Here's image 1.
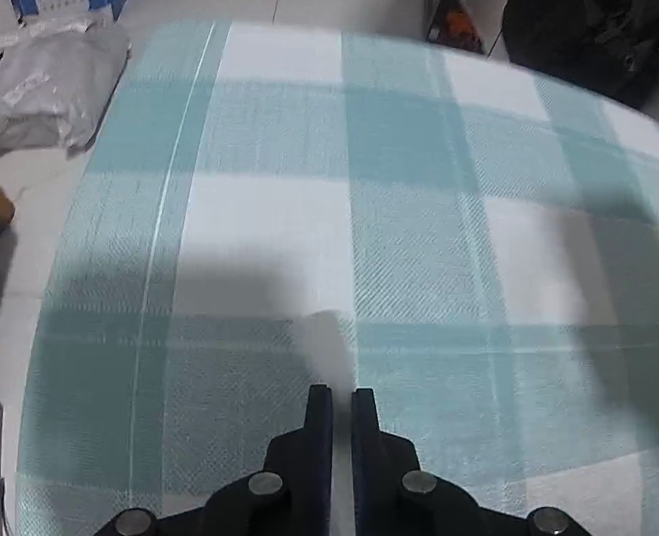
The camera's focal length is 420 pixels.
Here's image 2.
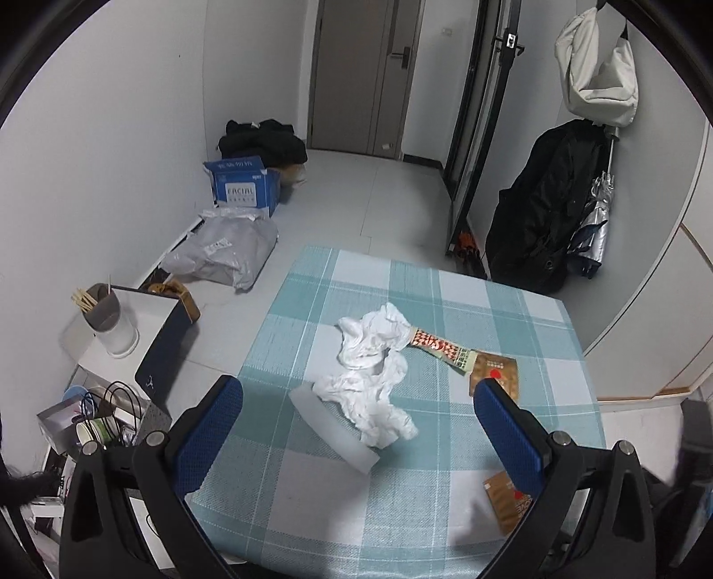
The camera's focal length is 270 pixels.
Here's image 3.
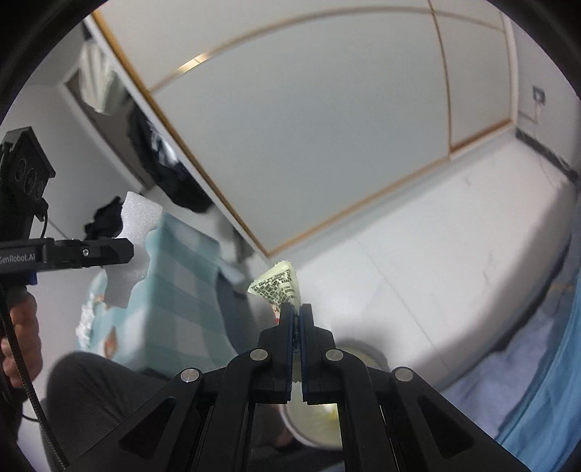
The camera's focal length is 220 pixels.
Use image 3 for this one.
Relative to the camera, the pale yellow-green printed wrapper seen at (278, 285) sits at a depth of 0.137 meters.
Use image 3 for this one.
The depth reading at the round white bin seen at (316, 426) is 0.359 meters.
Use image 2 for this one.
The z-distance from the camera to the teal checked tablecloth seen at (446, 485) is 0.189 meters.
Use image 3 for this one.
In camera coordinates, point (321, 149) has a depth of 0.504 meters.
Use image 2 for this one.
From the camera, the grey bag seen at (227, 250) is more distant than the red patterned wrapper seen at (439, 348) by 0.539 meters.
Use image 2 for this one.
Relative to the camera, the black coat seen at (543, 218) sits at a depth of 0.432 meters.
